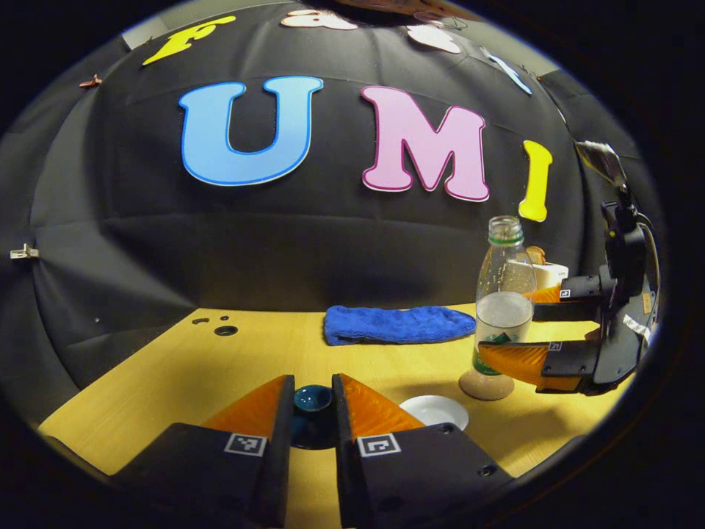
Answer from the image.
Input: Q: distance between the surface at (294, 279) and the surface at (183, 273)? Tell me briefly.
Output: Close to 26.0 centimeters.
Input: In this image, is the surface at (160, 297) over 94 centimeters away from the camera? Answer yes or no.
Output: no
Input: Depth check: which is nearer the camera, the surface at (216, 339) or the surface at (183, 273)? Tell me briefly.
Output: That would be the surface at (216, 339).
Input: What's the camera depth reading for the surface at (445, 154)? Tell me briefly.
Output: Its depth is about 43.5 centimeters.
